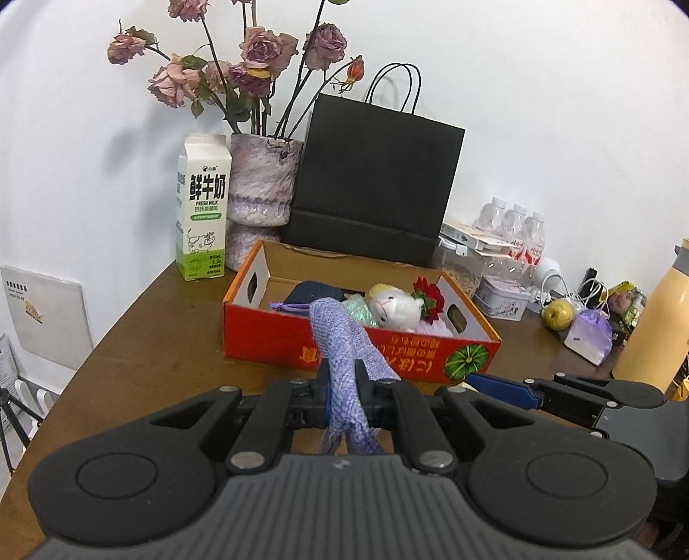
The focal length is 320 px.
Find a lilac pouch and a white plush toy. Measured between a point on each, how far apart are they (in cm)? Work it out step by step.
Lilac pouch: at (589, 337), depth ≈ 48.5 cm
White plush toy: at (393, 308), depth ≈ 37.4 cm
Gap in the image plane ≈ 42.8 cm
Depth gap = 48.5 - 37.4 = 11.1 cm
Straight-line distance = sqrt(gap in the image plane^2 + depth gap^2) = sqrt(42.8^2 + 11.1^2) = 44.2 cm
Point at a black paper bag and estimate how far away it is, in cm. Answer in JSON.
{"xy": [377, 169], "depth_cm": 48.5}
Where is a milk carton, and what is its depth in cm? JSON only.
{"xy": [204, 160], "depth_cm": 40.8}
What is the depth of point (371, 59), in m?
0.492
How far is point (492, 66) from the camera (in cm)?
49.4
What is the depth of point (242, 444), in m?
0.063
